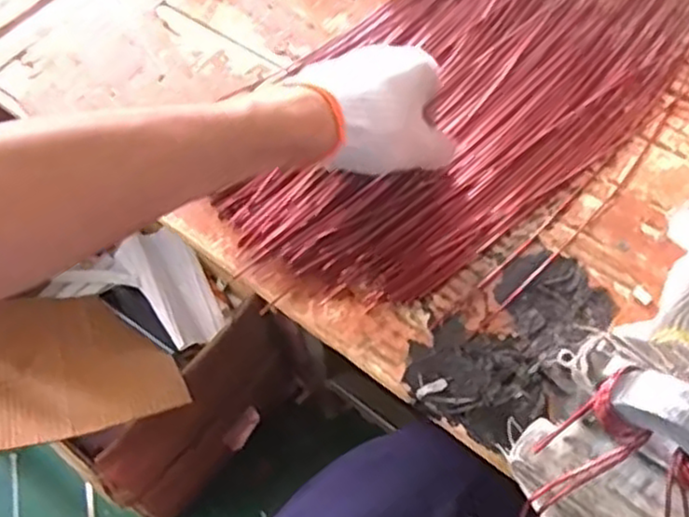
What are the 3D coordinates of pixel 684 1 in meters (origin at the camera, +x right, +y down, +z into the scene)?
(0.286, -0.217, 0.631)

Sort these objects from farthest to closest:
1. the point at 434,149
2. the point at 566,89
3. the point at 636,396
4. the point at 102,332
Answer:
the point at 102,332 → the point at 566,89 → the point at 434,149 → the point at 636,396

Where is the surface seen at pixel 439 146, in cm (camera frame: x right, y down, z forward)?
(6.6, -7.8, 51.7)

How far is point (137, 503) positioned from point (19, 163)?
2.594 ft

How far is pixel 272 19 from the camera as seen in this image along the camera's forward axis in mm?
651

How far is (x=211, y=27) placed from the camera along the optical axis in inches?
25.59

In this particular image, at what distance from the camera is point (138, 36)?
64.1 cm

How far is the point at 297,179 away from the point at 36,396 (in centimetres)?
55.8

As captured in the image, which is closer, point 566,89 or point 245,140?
point 245,140

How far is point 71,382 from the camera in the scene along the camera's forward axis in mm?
940

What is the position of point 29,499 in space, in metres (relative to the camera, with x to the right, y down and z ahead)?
(-0.514, 0.393, 1.169)

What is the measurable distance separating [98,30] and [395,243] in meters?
0.346

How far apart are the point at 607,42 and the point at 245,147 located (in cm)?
35.9

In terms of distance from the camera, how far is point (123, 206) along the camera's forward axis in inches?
14.44

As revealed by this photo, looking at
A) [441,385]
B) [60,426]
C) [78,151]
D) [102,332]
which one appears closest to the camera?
[78,151]

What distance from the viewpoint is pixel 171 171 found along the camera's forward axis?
0.378 metres

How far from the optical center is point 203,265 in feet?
3.423

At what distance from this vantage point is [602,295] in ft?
1.622

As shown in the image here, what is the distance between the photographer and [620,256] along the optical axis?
0.510 metres

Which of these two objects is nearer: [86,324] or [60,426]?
[60,426]

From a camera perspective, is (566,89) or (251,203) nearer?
(251,203)

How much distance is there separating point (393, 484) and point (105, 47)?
0.440 meters

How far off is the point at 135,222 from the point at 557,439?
23.2 cm
